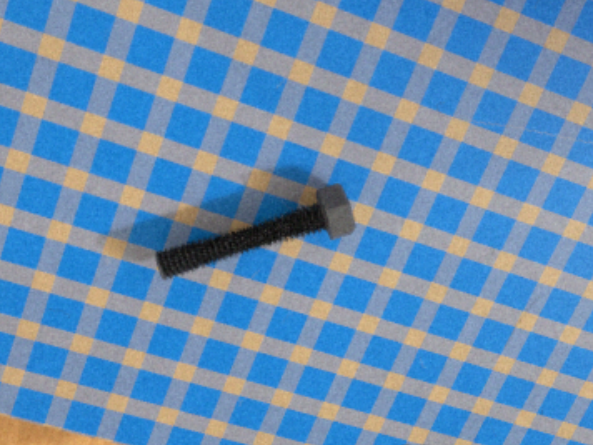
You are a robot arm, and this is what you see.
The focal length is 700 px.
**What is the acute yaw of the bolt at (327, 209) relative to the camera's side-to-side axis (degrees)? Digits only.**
15

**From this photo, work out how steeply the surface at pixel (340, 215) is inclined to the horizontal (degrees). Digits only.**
2

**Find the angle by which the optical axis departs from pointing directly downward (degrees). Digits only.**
23

